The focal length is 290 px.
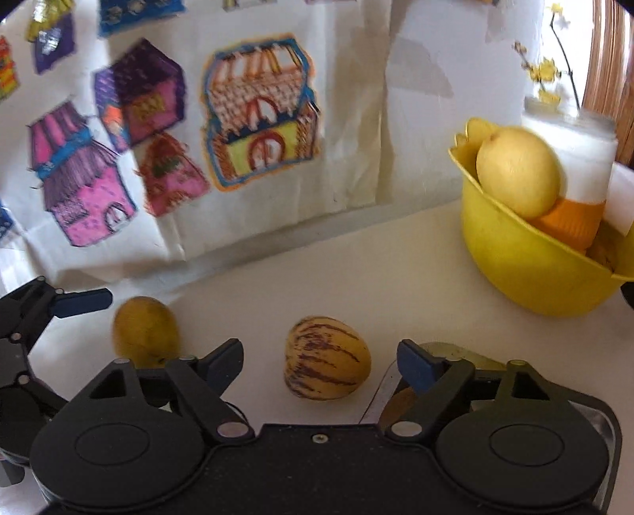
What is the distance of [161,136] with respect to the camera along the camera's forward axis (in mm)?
156

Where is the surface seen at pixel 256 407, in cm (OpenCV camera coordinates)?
(-4.2, 8.7, 17.7)

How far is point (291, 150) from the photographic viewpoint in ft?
0.656

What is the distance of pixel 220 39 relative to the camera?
0.423 ft

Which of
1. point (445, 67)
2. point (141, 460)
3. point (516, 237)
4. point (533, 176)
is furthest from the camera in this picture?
point (445, 67)

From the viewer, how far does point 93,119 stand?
12.6cm

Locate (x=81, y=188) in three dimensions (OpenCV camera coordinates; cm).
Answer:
(-16.7, -6.0, 15.1)

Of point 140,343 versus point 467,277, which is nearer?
point 140,343

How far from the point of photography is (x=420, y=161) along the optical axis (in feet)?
0.838

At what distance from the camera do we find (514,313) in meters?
0.207

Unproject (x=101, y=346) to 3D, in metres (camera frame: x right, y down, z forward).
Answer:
(-0.193, 0.064, 0.204)

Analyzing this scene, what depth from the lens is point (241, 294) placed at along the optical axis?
24.0 centimetres

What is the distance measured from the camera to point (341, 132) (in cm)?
20.5

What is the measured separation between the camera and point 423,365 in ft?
0.327

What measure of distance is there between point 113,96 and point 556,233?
0.964ft

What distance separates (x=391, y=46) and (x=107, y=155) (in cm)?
21.5

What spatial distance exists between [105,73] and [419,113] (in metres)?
0.240

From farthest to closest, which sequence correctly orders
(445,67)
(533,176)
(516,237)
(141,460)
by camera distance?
1. (445,67)
2. (516,237)
3. (533,176)
4. (141,460)

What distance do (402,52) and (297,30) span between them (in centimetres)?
8.7

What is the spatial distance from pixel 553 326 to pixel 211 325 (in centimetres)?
28.6

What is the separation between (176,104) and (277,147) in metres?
0.078

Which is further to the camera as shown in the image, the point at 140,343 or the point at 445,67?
the point at 445,67

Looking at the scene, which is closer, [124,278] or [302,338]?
[302,338]
